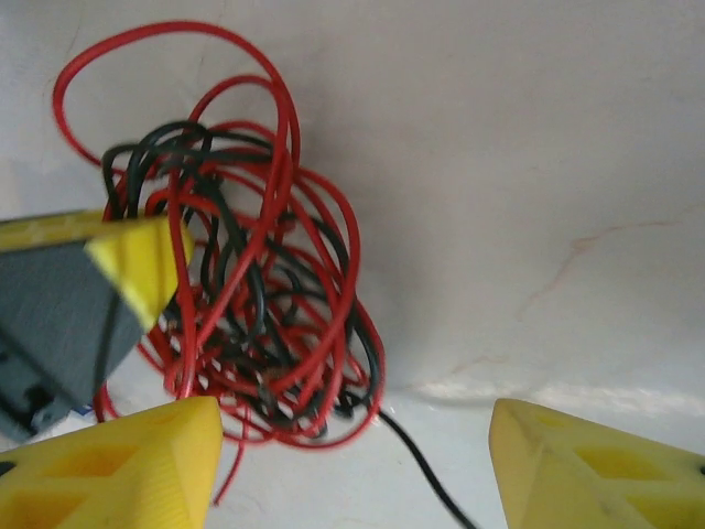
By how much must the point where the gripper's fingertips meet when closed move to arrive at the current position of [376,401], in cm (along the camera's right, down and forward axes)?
(0.8, 1.6, 6.4)

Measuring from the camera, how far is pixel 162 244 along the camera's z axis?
0.15 m

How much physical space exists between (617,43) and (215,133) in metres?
0.13

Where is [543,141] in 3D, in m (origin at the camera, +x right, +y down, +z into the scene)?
(0.054, -0.034, 0.119)

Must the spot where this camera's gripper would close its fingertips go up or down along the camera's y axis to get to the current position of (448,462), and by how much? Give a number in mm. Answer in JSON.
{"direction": "down", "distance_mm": 42}

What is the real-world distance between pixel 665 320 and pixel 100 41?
0.905ft

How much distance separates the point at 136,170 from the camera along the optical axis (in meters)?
0.15

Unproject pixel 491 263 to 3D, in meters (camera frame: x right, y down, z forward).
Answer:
(0.045, 0.000, 0.136)

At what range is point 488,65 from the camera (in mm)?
123

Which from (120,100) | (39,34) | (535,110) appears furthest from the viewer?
(39,34)

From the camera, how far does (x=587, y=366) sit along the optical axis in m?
0.13

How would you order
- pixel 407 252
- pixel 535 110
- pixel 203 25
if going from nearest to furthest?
1. pixel 535 110
2. pixel 407 252
3. pixel 203 25

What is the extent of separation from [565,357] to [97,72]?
0.865 ft

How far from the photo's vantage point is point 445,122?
134 millimetres

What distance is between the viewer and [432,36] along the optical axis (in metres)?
0.13

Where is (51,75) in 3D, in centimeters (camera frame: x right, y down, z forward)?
(-18.4, -11.6, 26.3)

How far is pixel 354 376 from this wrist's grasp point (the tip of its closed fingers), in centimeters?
7.8

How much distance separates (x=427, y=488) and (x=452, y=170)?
4.95 inches

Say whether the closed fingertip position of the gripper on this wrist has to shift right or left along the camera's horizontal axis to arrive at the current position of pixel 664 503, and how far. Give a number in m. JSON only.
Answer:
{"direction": "right", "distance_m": 0.042}

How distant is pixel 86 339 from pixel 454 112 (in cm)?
13.5

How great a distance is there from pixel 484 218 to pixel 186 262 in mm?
101

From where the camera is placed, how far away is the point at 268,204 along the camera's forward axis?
0.14 metres

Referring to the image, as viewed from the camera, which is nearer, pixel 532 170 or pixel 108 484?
pixel 108 484

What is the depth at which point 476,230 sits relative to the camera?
136mm

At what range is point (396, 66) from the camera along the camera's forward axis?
138 mm

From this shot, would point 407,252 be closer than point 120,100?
Yes

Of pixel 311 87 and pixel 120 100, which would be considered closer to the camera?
pixel 311 87
